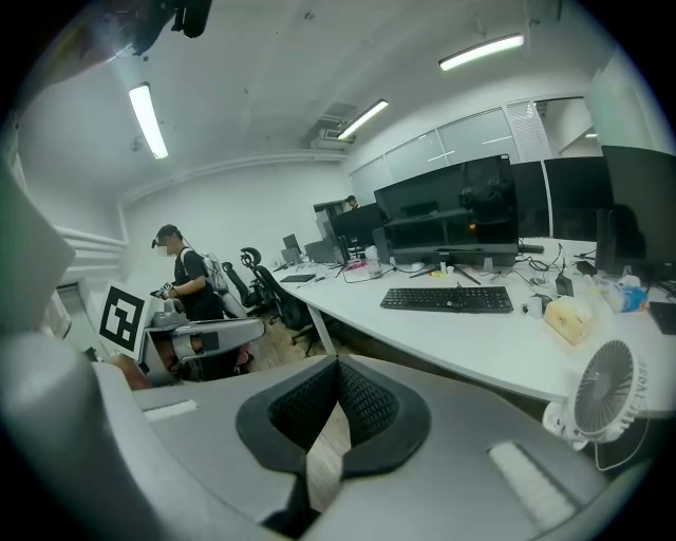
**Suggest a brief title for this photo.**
Fisheye view of an office workspace

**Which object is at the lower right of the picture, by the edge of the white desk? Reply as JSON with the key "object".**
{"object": "small white fan"}

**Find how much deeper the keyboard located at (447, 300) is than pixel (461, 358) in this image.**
roughly 18 cm

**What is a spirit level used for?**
A spirit level is used to check whether a surface is perfectly horizontal or vertical.

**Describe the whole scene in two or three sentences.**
A wide fisheye view shows an office with a long white desk holding dark monitors, a keyboard, cables and a small fan. On the left, a person in a black cap and dark clothes stands near a black office chair, with a black-and-white square marker in front. Grey gripper parts fill the bottom of the view, and strip lights hang from the ceiling.

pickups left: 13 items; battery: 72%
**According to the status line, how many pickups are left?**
There are 13 items left to pick up.

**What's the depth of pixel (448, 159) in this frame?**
roughly 205 cm

